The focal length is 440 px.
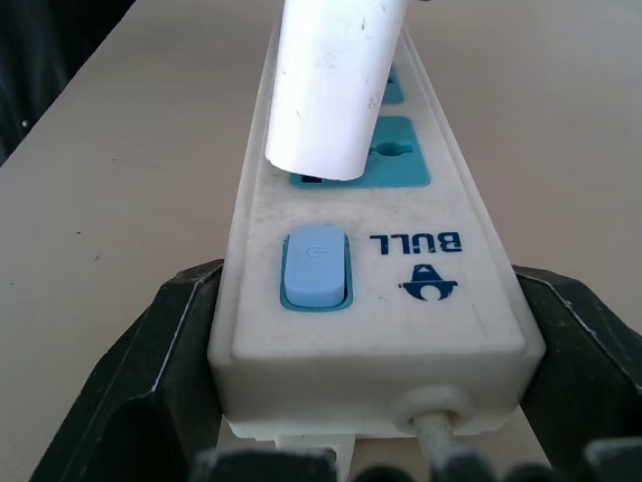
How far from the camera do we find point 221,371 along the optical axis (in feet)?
0.23

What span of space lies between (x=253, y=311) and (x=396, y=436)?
3.7 centimetres

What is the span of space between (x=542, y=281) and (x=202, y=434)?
6.2 cm

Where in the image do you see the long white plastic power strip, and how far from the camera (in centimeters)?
(370, 299), 7.6 centimeters

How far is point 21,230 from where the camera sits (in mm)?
142

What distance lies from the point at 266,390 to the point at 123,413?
2.2 cm

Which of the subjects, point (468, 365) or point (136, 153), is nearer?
point (468, 365)

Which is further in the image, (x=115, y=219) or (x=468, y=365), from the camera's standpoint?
(x=115, y=219)

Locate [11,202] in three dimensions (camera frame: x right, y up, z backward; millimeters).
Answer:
(-106, 13, -151)

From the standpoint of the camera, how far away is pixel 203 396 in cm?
7.1

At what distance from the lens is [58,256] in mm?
135

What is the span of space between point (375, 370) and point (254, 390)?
0.066ft

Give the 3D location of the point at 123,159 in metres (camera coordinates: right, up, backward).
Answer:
(-0.076, 0.031, -0.171)

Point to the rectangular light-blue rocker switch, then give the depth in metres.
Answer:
(313, 267), 0.077 metres

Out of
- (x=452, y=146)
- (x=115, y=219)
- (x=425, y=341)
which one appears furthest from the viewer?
(x=115, y=219)

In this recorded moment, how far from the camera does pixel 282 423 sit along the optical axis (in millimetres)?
79

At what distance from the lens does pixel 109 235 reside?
142 mm

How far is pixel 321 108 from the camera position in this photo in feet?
0.27

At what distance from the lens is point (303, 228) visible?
83mm
